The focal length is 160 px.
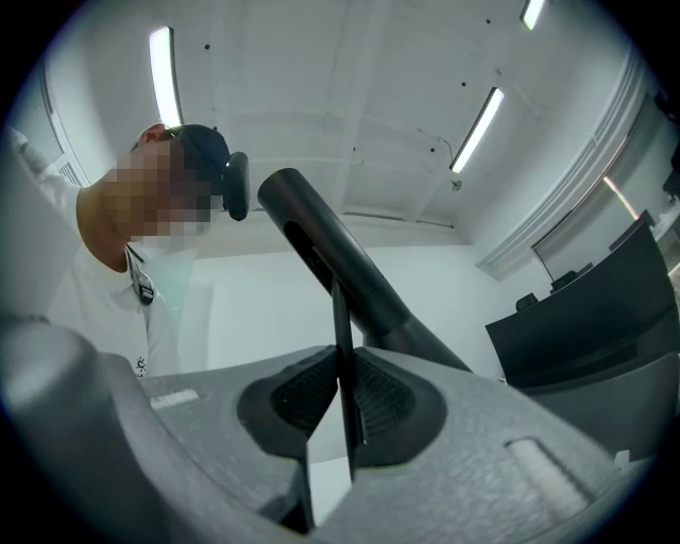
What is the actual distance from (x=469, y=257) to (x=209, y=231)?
4.47 metres

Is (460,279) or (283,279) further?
(460,279)

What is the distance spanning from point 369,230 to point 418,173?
1214mm

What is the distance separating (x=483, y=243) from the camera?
8.457 ft

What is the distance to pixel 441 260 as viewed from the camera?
7.600ft

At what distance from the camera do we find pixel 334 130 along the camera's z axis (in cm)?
168.1

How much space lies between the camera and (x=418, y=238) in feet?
9.08

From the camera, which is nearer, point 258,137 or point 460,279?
point 258,137

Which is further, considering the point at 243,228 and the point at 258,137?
the point at 243,228

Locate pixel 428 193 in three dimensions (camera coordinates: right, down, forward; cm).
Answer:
(151.6, -131.0, 246.1)

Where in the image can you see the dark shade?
(340, 276)

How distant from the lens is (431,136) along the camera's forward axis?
178.0cm

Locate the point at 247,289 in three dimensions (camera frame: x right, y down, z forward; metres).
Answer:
(-0.996, 0.218, 1.538)

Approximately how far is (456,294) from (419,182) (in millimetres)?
1982

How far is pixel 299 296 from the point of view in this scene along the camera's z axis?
1.60 metres

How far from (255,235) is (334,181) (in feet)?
4.74

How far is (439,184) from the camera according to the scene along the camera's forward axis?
7.594 feet

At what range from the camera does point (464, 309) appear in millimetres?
1874
